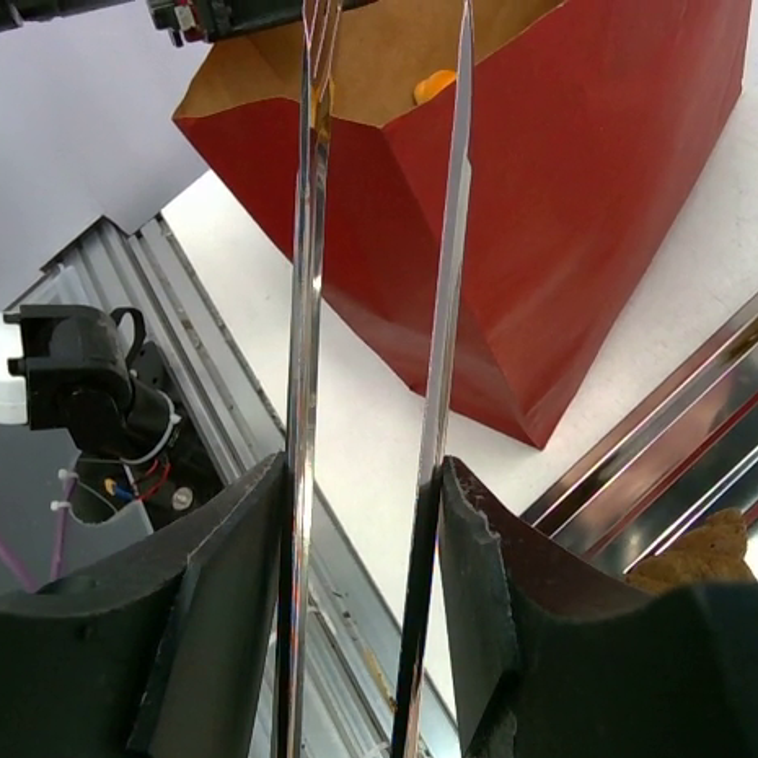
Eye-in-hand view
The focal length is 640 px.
how much further does the gripper need to advance to be level with the bag near (586,181)
(Unit: inches)
Answer: Around 6.8 in forward.
In which direction and by how much should the end effector translate sideways to align with the bag near (586,181), in inches?
Answer: 3.6 in to the right or so.
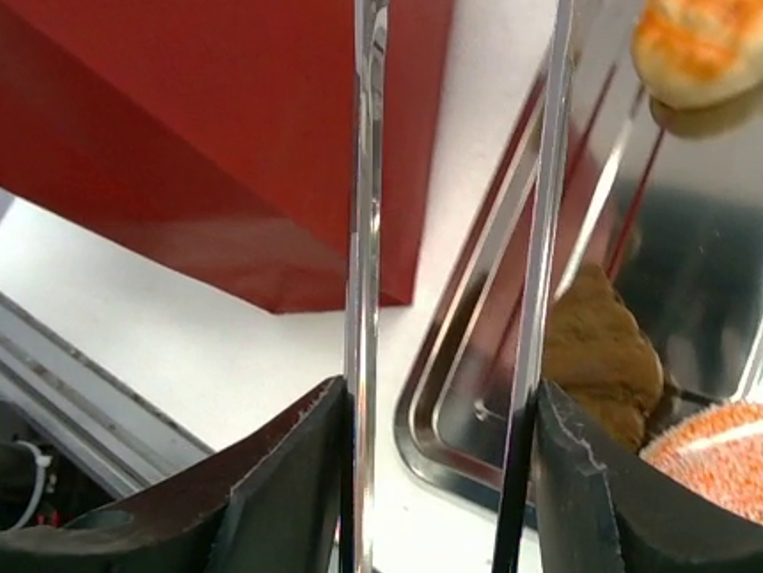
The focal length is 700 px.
how much further does the gripper need to advance to be level with the tray near (755,268)
(Unit: inches)
Answer: Around 6.2 in forward.
In which direction and by how much should the end effector translate sideways to align with the tray near (755,268), in inches?
Answer: 5.8 in to the right or so.
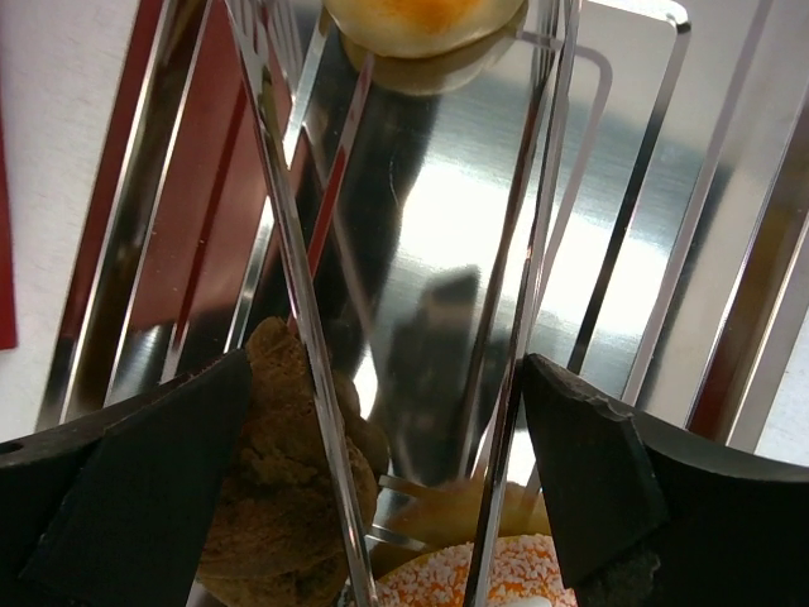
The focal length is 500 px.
how much further does the gripper need to advance to be level with the round roll near (424,19)
(Unit: inches)
Answer: Around 3.4 in forward.
In which direction and by how much should the end effector translate sideways to align with the dark brown pastry near (278,507), in inches?
Answer: 1.3 in to the left or so.
